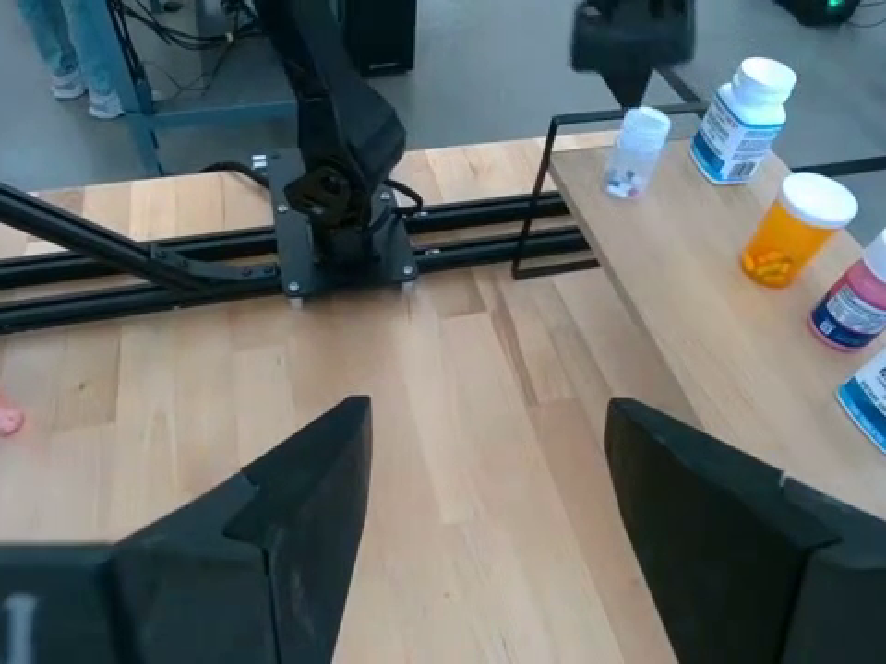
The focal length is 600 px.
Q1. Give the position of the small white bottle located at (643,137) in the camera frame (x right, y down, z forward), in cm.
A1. (15.1, -13.6, 42.3)

